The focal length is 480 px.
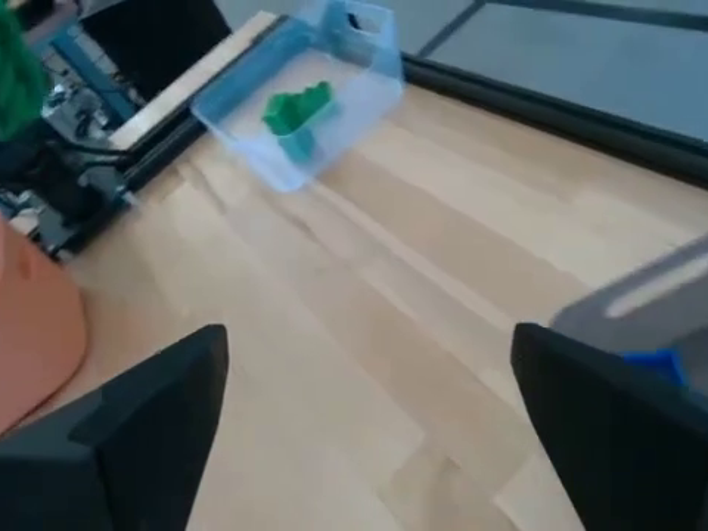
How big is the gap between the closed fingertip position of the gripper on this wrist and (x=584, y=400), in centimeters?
4.5

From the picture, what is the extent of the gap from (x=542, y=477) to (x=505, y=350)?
7.7 cm

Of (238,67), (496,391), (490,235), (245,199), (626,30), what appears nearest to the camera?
(496,391)

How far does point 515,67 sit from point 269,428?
5.625ft

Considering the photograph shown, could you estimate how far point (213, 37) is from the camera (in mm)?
2177

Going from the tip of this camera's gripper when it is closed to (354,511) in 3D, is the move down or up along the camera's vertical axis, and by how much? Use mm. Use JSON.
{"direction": "down", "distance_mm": 130}

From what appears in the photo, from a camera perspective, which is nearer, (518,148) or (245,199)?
(518,148)

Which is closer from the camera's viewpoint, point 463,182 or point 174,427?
point 174,427

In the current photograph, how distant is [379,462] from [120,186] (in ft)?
1.506

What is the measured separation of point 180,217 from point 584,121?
1.316 feet

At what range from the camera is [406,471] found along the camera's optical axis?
29.1 centimetres

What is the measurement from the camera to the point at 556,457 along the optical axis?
92 mm

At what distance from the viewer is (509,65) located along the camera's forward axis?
1.726 meters

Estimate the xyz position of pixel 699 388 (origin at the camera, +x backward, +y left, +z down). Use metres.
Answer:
(-0.260, -0.180, 0.064)

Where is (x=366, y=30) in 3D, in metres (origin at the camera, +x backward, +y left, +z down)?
(-0.496, -0.012, -0.246)

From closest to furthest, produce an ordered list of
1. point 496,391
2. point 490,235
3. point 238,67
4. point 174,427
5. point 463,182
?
point 174,427 < point 496,391 < point 490,235 < point 463,182 < point 238,67

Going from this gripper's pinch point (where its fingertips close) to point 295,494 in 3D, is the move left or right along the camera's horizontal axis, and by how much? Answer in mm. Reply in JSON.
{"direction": "left", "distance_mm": 41}

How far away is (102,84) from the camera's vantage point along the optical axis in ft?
5.706

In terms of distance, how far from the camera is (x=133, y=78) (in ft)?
7.128

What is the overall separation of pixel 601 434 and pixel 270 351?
316 millimetres

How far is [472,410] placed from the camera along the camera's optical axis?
297 millimetres

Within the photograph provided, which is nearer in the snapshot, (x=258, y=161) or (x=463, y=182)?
(x=463, y=182)

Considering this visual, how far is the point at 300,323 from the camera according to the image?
0.381 meters

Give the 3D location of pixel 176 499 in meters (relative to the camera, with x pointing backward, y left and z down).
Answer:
(-0.085, 0.033, 0.043)

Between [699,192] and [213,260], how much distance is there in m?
0.392

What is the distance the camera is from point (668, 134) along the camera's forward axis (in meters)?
0.340

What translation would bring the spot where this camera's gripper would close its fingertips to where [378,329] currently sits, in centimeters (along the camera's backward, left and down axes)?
(-24.3, -1.4, 2.9)
